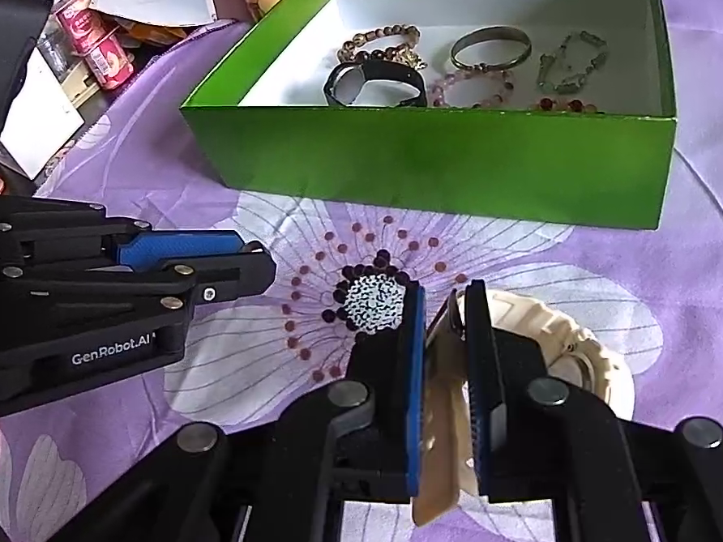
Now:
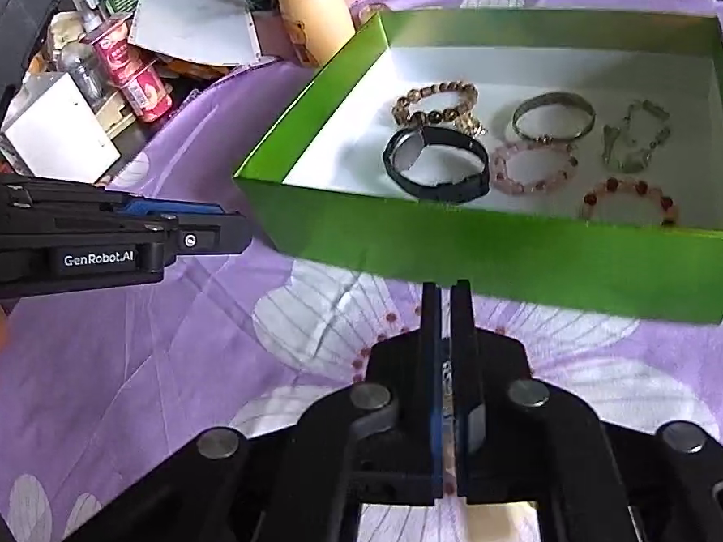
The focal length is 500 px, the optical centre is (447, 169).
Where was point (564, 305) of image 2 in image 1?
[497, 215]
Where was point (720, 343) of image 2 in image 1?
[658, 247]
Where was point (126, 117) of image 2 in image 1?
[89, 86]
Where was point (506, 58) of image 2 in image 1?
[447, 0]
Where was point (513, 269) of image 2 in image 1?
[446, 181]
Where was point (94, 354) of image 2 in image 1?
hidden
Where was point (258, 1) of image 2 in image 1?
out of view
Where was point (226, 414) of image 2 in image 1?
hidden
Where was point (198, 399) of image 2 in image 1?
hidden
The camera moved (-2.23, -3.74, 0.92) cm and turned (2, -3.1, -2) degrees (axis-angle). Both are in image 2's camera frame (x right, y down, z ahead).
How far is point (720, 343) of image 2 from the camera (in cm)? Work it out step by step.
Same point in image 1: (658, 247)
Lens distortion: too large to triangulate
Depth ≈ 21.6 cm
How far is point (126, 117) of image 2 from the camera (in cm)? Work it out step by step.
Same point in image 1: (89, 86)
Lens distortion: too large to triangulate
Depth ≈ 53.5 cm
